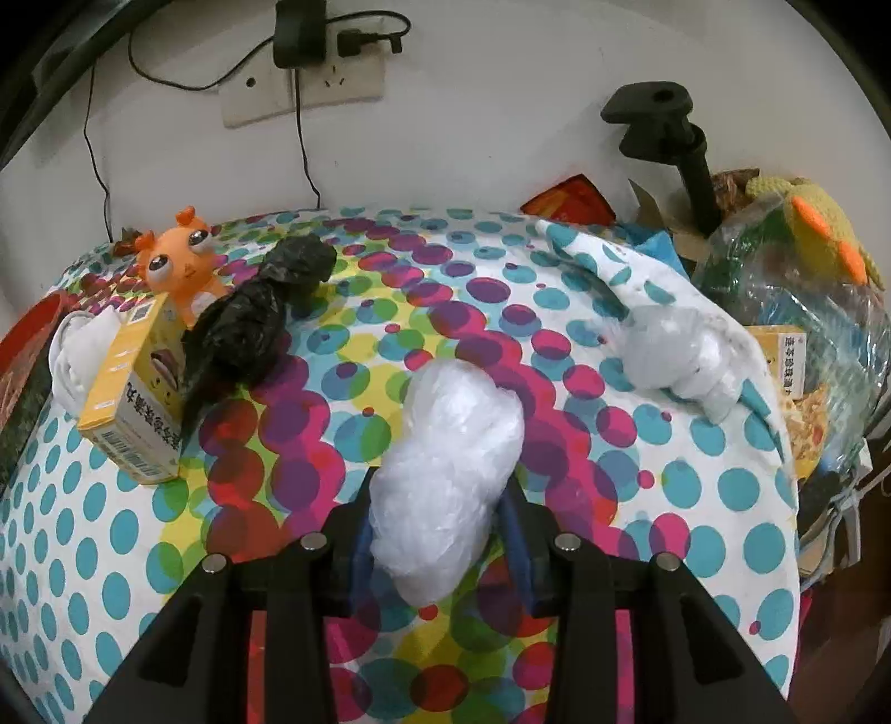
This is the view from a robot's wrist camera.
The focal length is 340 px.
The real-world width of the white plastic bag seen at [437, 486] is close to 3.5cm.
Relative to the camera, the black clamp stand seen at [660, 131] sits at a depth of 17.8cm.
Of the orange toy seen at [174, 262] and the white plastic bag seen at [437, 486], the lower depth value goes to the white plastic bag.
